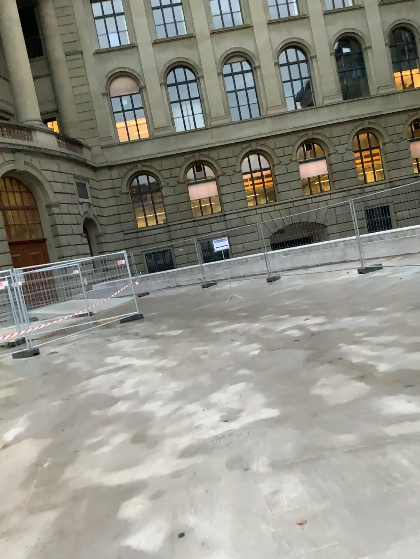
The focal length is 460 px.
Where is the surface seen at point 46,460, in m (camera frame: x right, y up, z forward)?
(-1.34, -1.54, 3.80)

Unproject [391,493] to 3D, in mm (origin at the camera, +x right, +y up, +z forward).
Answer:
(936, -1131, 2381)

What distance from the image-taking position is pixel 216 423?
3857mm

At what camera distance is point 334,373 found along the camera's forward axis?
14.9 ft

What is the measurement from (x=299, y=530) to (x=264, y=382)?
2.54m

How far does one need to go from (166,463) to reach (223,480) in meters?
0.58

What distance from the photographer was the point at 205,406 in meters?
4.37

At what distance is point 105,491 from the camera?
3.05 m

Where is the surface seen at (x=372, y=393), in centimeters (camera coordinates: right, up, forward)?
(134, -98, 381)

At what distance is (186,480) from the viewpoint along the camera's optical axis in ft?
9.69

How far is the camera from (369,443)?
9.69 ft

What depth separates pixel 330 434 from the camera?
3.20 metres

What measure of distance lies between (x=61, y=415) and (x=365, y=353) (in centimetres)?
332

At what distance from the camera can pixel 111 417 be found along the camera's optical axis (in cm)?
457

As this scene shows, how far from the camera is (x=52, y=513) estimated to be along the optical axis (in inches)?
115
